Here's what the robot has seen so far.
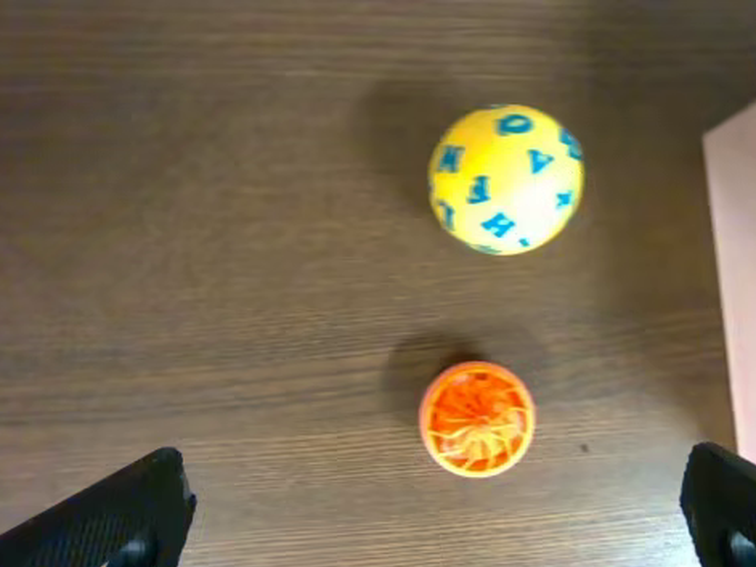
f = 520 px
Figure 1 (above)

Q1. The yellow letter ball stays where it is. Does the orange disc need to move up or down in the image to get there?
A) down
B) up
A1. B

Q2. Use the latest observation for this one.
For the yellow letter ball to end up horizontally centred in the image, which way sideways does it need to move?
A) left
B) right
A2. A

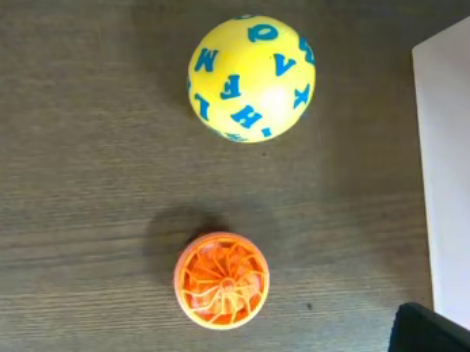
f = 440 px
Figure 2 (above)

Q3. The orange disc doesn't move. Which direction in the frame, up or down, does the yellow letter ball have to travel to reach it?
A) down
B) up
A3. A

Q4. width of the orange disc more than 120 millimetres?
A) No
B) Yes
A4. A

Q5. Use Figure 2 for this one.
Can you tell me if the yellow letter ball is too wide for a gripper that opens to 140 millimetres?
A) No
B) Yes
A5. A

